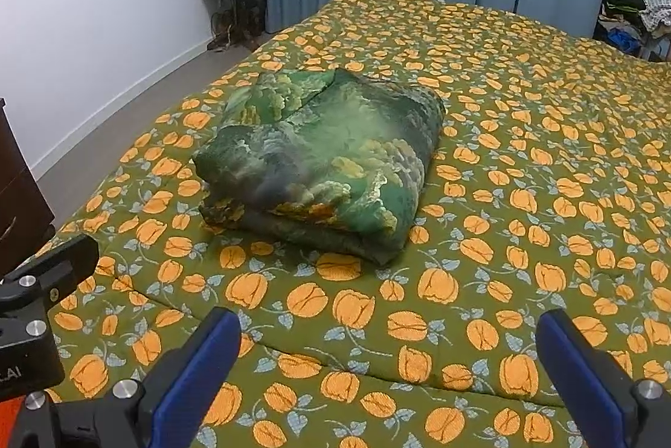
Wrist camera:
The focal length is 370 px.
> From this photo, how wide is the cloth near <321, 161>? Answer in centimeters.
25.3 centimeters.
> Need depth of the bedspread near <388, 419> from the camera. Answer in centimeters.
28.1 centimeters.
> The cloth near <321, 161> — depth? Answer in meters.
0.402 meters.
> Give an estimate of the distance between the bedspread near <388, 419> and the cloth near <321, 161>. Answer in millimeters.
273 millimeters.
